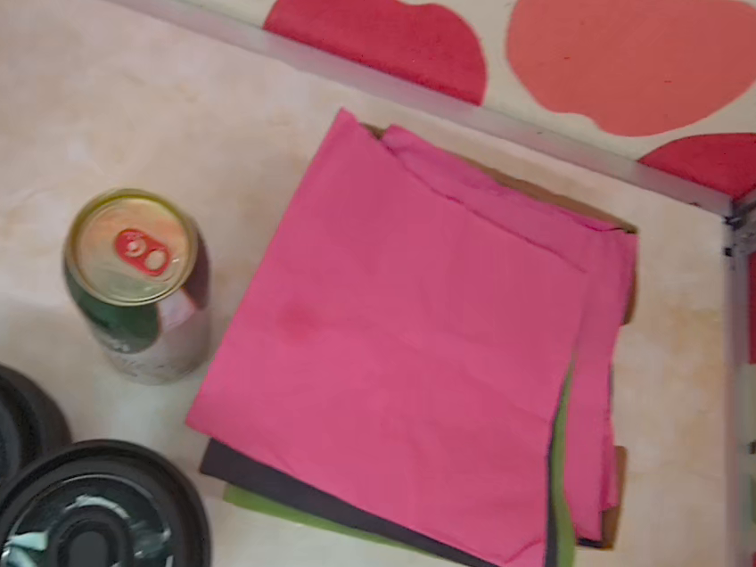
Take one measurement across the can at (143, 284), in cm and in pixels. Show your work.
Actual span ~ 5.9 cm
Edges: (81, 310), (208, 258)
Apparent span = sqrt((208 - 81)**2 + (310 - 258)**2) = 137 px
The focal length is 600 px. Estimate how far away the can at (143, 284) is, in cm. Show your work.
Depth = focal length * actual span / apparent span = 600 * 5.9 / 137 = 25.8 cm
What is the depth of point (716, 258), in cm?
49.9
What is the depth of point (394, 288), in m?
0.36
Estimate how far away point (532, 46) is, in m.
0.45
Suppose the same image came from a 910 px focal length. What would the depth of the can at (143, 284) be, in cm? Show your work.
Depth = focal length * actual span / apparent span = 910 * 5.9 / 137 = 39.2 cm
